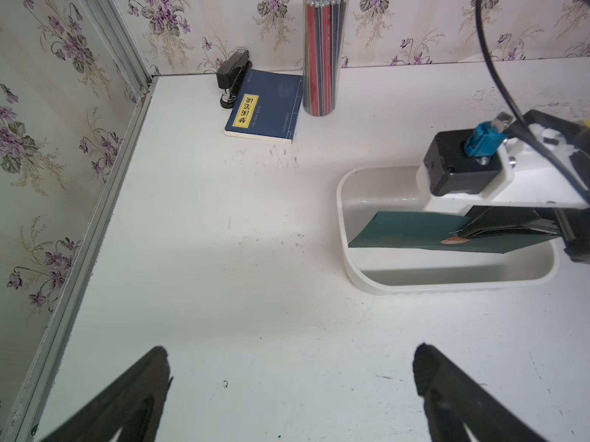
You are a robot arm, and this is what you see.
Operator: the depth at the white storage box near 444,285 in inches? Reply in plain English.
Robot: Along the camera's viewing axis, the white storage box near 444,285 is 11.8 inches out.
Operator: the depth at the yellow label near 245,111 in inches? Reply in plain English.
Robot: Along the camera's viewing axis, the yellow label near 245,111 is 19.1 inches out.
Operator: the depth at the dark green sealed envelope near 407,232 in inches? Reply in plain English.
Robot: Along the camera's viewing axis, the dark green sealed envelope near 407,232 is 11.7 inches out.
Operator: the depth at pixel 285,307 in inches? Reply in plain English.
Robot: Along the camera's viewing axis, pixel 285,307 is 12.6 inches out.
